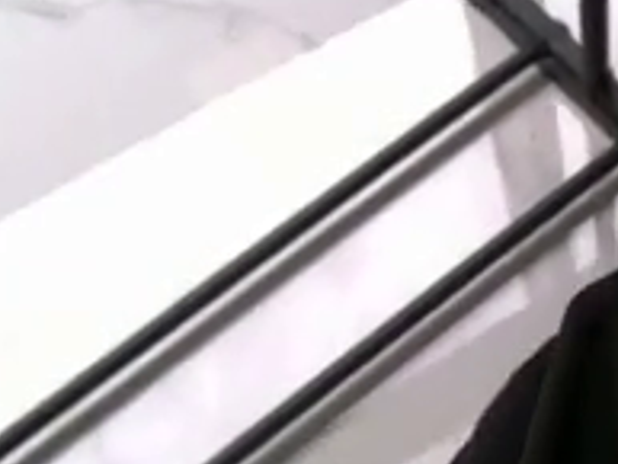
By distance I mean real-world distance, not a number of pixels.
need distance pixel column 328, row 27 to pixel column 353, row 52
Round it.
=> 4 centimetres
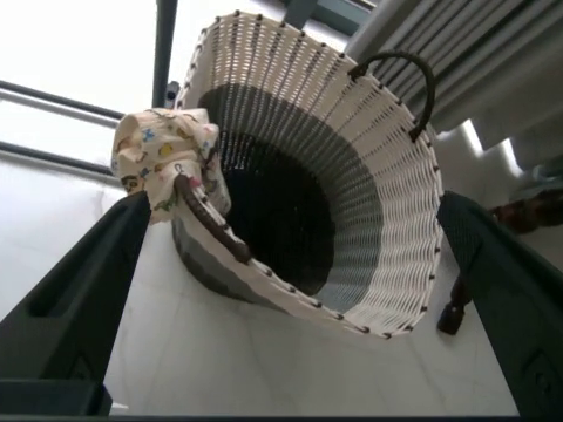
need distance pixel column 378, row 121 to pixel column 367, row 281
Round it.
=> 28 centimetres
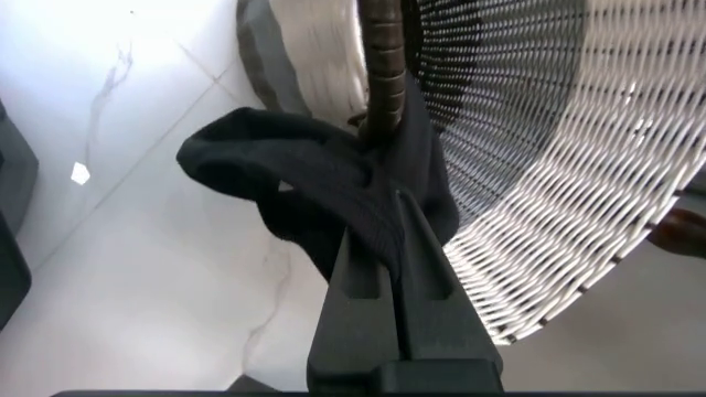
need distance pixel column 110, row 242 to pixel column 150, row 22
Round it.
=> 34 centimetres
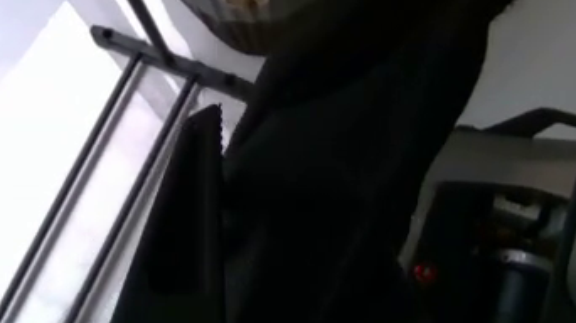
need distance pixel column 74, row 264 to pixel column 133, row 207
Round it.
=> 17 centimetres
